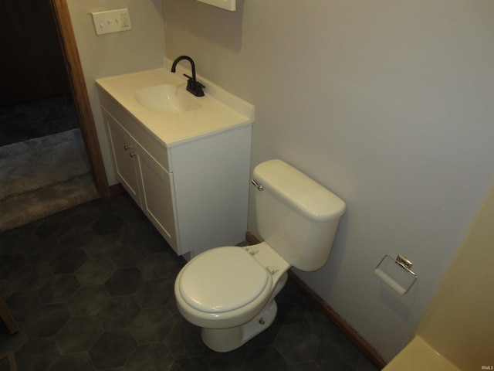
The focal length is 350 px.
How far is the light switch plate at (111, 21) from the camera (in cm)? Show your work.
Endpoints: (93, 24), (130, 18)
Real span ≈ 20.3 cm
Span in the image = √((130 − 93)² + (24 − 18)²) = 37 px
Depth = focal length × real span ÷ span in the image = 350 × 20.3 ÷ 37 = 192.0 cm
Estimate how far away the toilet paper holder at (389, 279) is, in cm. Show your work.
Endpoints: (380, 259), (413, 285)
Real span ≈ 15.6 cm
Span in the image = √((413 − 380)² + (285 − 259)²) = 42 px
Depth = focal length × real span ÷ span in the image = 350 × 15.6 ÷ 42 = 130.0 cm
